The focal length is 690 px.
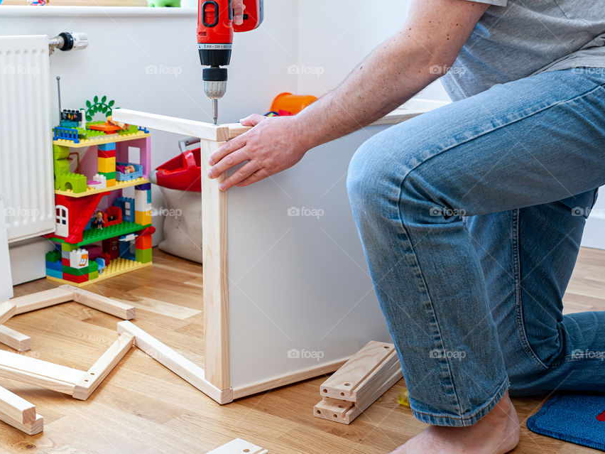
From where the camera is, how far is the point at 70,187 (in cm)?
187

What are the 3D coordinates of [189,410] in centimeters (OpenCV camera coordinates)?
(-20, 32, 120)

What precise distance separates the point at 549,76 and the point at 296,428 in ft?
2.18

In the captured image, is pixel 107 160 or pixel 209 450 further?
pixel 107 160

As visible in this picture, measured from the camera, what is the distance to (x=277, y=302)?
4.13 feet

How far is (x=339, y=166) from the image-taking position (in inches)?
52.6

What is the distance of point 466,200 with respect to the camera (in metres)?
0.89

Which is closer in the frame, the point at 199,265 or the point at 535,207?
the point at 535,207

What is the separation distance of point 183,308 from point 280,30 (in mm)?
1387

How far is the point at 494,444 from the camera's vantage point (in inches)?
39.8

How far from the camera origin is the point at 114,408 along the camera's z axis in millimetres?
1196

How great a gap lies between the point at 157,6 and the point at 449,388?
1.73 metres

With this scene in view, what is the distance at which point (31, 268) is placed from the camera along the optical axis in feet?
6.30

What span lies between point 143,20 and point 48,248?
729 mm

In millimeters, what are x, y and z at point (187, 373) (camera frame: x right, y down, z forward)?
(-216, 275, 1302)

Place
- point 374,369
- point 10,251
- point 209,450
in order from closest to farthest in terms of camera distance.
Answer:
point 209,450 → point 374,369 → point 10,251

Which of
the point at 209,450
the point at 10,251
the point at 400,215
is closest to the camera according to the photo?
the point at 400,215

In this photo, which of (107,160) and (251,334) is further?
(107,160)

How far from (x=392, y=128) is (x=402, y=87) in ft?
0.19

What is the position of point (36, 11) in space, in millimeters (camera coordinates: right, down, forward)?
(-687, -557, 1782)

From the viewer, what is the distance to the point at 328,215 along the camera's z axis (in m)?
1.32

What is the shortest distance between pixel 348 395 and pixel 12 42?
3.92 feet

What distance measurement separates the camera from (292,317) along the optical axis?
1.28 metres
